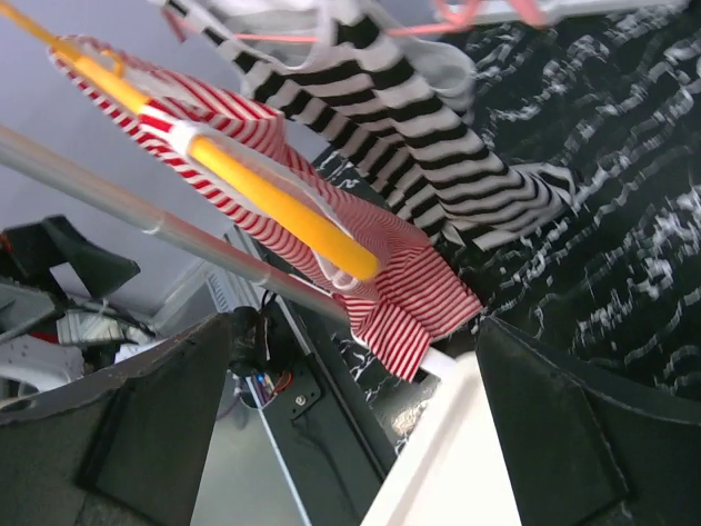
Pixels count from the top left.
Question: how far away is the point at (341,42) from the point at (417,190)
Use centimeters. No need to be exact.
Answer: 36 cm

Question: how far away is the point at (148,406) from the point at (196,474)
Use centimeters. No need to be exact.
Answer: 4 cm

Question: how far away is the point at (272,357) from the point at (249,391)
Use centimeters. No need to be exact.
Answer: 11 cm

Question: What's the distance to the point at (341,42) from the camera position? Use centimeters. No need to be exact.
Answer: 31 cm

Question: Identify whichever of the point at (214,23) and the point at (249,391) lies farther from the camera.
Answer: The point at (249,391)

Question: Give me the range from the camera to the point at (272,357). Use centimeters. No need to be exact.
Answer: 65 cm

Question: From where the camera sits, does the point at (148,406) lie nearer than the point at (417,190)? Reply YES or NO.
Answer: YES

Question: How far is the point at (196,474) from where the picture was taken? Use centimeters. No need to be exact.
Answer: 12 cm

